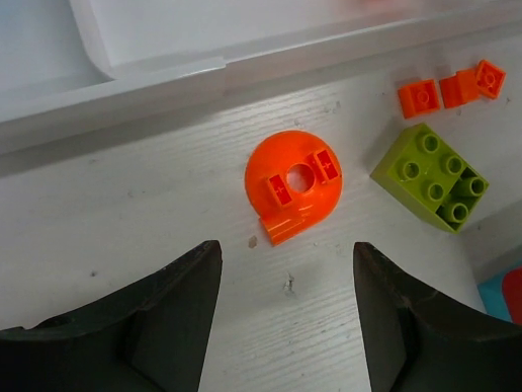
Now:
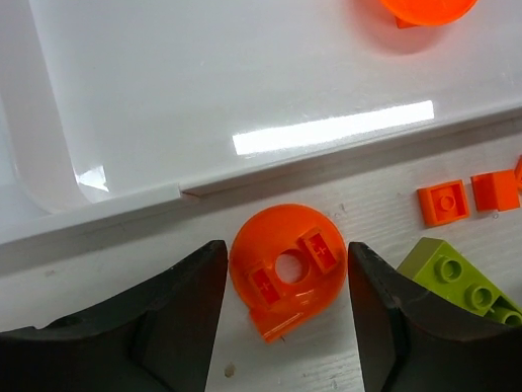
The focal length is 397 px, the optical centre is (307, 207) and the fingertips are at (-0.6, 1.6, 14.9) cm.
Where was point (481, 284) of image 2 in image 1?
[453, 154]
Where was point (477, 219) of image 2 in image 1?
[445, 113]
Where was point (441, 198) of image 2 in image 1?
[418, 93]
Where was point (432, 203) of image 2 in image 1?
[411, 98]
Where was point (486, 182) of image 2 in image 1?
[451, 82]
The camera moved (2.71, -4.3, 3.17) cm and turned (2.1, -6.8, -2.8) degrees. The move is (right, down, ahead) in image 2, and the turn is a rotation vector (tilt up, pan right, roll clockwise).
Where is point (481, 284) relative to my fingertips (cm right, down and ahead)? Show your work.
In image 1: (453, 154)
Lens distortion: small
Without the rotation = (453, 154) rotated by (-2.1, 6.8, 2.8) degrees = (511, 175)
Disparity in y = 175 − 284 = -109 px
Pixels from centre = 175 − 207 = -32 px
Depth = (focal length × move down − pixels from centre × move ahead) / disparity = (397 × (-4.3) − (-32) × 3.17) / (-109) = (-1707.1 − (-101.44)) / (-109) = -1605.66 / (-109) = 14.7 cm
Right of the camera = (x − centre x) × depth / focal length = (481 − 307) × 14.7 / 397 = 6.4 cm
Down from the camera = (y − centre y) × depth / focal length = (284 − 207) × 14.7 / 397 = 2.9 cm
From the fingertips = (right, down, depth) − fingertips = (6.4, 2.9, 14.7) − (-0.6, 1.6, 14.9) = (7.0, 1.3, -0.2) cm
Between the fingers? no
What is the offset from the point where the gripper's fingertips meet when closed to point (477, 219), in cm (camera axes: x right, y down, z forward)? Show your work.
In image 1: (445, 113)
Lens distortion: small
Without the rotation = (445, 113) rotated by (-2.1, 6.8, 2.8) degrees = (503, 132)
Disparity in y = 132 − 219 = -87 px
Pixels from centre = 132 − 207 = -75 px
Depth = (focal length × move down − pixels from centre × move ahead) / disparity = (397 × (-4.3) − (-75) × 3.17) / (-87) = (-1707.1 − (-237.75)) / (-87) = -1469.35 / (-87) = 16.9 cm
Right of the camera = (x − centre x) × depth / focal length = (477 − 307) × 16.9 / 397 = 7.2 cm
Down from the camera = (y − centre y) × depth / focal length = (219 − 207) × 16.9 / 397 = 0.5 cm
From the fingertips = (right, down, depth) − fingertips = (7.2, 0.5, 16.9) − (-0.6, 1.6, 14.9) = (7.8, -1.1, 2.0) cm
Between the fingers? no
